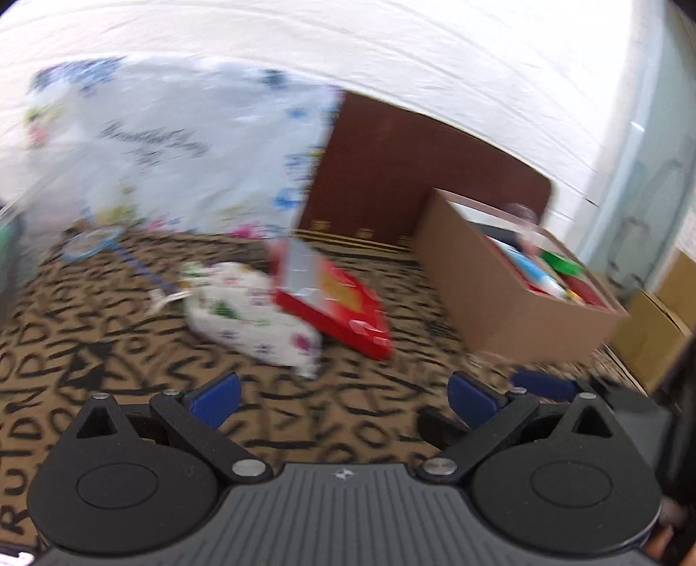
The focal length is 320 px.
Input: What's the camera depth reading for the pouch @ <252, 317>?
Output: 10.2 in
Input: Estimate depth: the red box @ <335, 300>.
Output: 12.3 in
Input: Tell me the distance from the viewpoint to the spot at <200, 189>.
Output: 16.1 in
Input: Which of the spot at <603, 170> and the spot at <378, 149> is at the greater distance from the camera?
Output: the spot at <603, 170>
